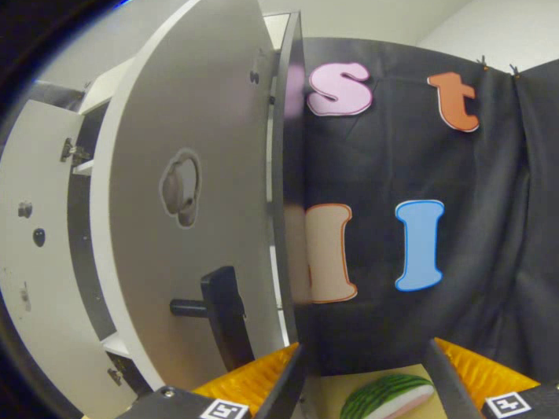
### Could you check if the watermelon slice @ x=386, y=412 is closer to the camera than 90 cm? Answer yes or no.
yes

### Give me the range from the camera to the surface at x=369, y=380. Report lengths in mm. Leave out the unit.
608

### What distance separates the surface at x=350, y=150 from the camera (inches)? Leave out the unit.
26.9

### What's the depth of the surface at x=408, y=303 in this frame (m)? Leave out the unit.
0.660

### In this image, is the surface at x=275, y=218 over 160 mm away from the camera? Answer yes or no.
yes

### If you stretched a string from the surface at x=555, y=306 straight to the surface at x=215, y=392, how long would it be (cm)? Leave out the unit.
97.2

